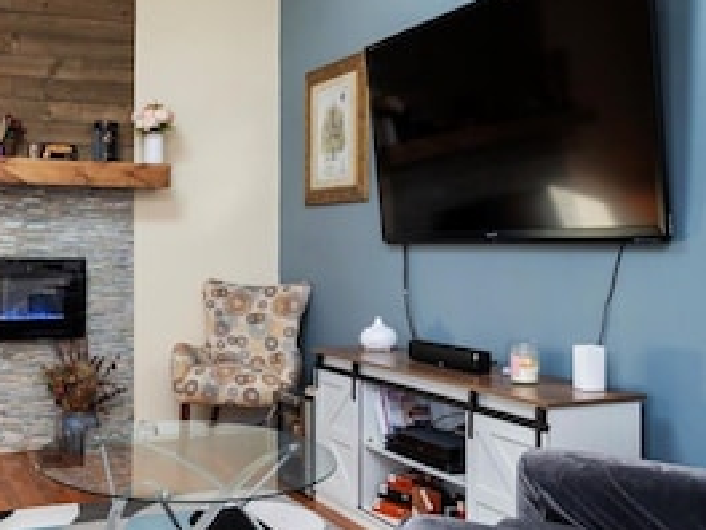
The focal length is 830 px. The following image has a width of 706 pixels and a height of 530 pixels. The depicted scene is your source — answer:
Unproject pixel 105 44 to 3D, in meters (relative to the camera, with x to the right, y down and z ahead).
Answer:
(-1.43, -1.28, 4.59)

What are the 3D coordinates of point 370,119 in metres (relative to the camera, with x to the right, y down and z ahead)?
(0.06, -0.70, 4.06)

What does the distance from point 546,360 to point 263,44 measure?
2734 millimetres

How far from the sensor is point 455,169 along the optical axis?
3.50 meters

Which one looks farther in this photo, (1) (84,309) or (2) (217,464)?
(1) (84,309)

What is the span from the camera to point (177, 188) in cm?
478

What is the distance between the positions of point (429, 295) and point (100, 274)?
191 centimetres

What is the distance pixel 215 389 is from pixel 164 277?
826mm

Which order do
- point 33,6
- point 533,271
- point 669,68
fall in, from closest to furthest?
point 669,68
point 533,271
point 33,6

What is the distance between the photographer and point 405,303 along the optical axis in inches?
157

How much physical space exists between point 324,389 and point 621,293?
136cm

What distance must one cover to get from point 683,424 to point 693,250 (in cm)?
53

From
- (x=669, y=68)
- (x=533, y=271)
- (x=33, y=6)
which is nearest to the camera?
(x=669, y=68)

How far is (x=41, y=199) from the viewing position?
442 cm

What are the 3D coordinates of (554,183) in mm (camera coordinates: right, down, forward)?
(663, -283, 3077)

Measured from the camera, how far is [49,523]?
10.6 feet

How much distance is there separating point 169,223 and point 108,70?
37.5 inches

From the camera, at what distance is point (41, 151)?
434 cm

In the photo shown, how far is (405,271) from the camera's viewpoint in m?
3.99

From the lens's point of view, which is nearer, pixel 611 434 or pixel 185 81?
pixel 611 434

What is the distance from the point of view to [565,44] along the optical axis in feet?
9.75

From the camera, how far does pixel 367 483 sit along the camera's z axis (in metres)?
3.55

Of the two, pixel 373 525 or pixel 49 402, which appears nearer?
pixel 373 525
